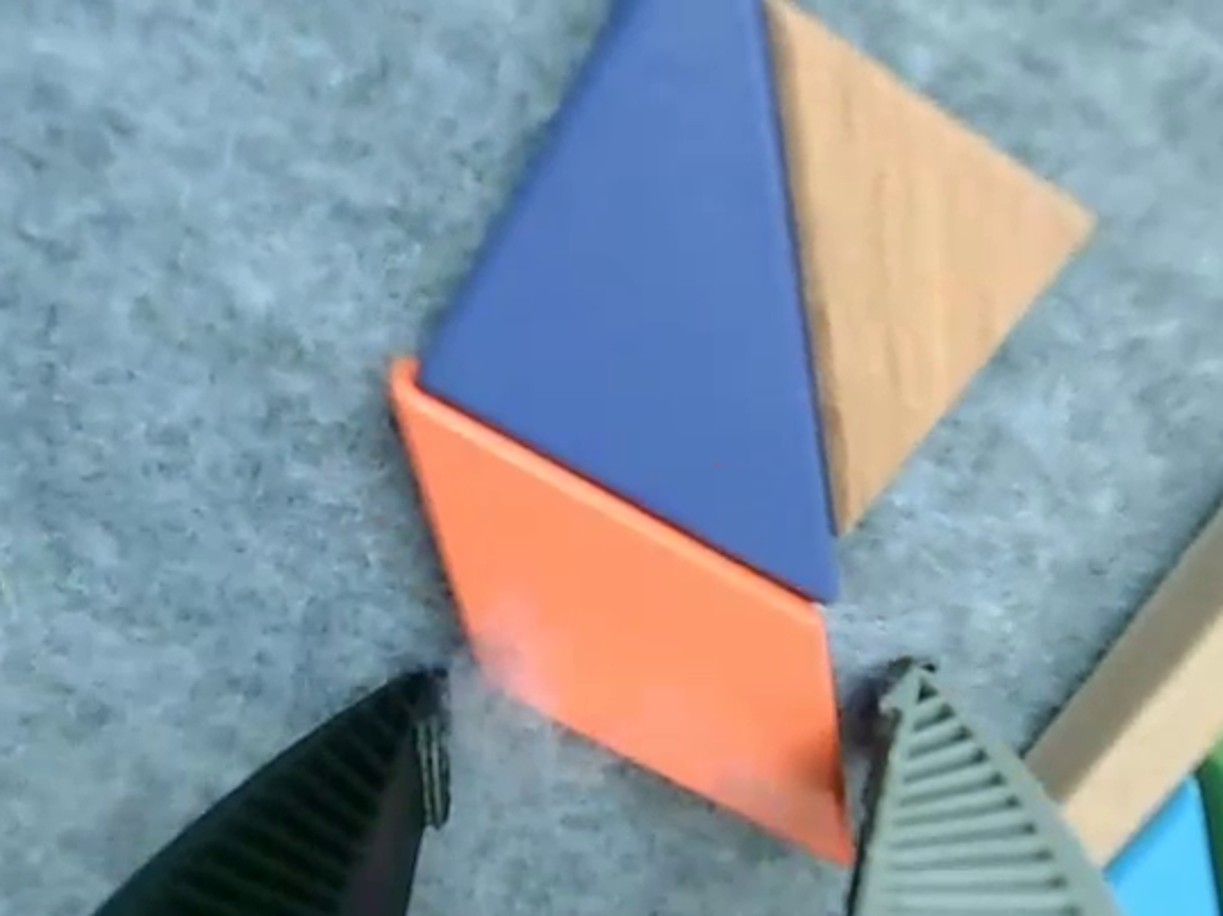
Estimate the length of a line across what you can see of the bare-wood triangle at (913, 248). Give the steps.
Actual size ≈ 2.3 cm
Opposite edges: (804, 263), (1092, 224)
Size in the image = sqrt((1092 - 804)^2 + (263 - 224)^2) = 291 px
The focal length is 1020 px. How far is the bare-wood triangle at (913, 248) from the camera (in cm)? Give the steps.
Distance from the camera = focal length * actual size / size in the image = 1020 * 2.3 / 291 = 8.1 cm
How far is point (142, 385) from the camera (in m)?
0.099
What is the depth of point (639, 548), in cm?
10.0
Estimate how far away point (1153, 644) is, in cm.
10.5
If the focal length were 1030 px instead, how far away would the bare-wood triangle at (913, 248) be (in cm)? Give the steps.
Distance from the camera = focal length * actual size / size in the image = 1030 * 2.3 / 291 = 8.1 cm
